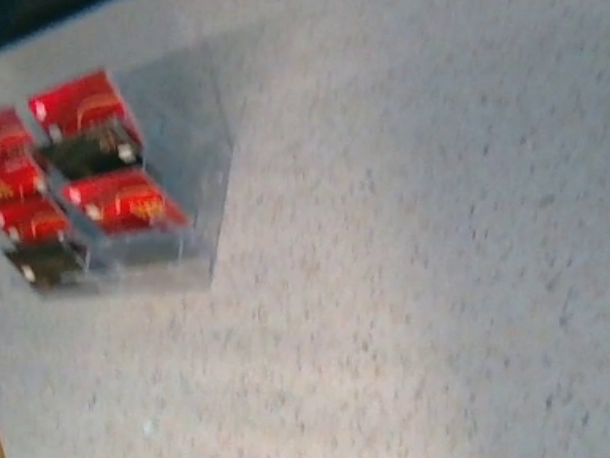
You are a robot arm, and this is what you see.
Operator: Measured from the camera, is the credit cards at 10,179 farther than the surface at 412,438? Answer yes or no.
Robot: yes
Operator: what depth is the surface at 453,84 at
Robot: roughly 36.5 centimetres
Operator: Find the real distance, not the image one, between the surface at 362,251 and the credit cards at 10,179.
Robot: roughly 28.1 centimetres
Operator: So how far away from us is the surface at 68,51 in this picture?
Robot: roughly 67.8 centimetres
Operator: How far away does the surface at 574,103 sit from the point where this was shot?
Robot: roughly 31.8 centimetres
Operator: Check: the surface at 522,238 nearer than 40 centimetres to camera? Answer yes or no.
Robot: yes
